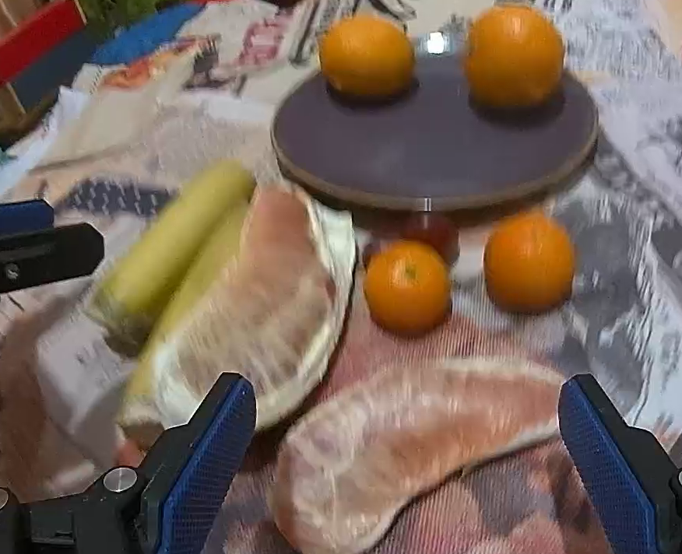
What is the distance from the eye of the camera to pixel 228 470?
3.87 inches

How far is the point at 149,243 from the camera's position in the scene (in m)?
0.215

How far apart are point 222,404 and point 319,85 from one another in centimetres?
26.6

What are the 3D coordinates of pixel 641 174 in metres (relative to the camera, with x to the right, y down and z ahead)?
(0.161, -0.055, 0.219)

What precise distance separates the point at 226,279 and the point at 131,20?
159.6 centimetres

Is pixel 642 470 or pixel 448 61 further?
pixel 448 61

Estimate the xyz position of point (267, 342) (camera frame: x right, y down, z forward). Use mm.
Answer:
(-25, 22, 163)

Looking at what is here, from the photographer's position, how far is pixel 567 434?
10.2cm

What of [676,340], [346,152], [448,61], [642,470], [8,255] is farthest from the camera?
[448,61]

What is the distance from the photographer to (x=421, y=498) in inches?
5.40

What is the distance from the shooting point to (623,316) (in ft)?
0.548

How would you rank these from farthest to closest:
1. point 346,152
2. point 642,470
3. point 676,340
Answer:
point 346,152 > point 676,340 > point 642,470

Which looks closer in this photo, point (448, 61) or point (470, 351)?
point (470, 351)

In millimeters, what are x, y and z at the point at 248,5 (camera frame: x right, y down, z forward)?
(-223, -599, 940)

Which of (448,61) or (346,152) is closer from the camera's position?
(346,152)

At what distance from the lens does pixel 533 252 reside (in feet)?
0.554

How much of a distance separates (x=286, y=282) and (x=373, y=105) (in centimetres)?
17.5

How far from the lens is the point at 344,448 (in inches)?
5.41

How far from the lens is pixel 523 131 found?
0.847 ft

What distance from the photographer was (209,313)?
15.7 cm

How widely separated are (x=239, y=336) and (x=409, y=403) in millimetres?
60

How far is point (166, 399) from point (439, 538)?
0.091 metres

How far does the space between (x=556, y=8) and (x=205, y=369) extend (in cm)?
47.6
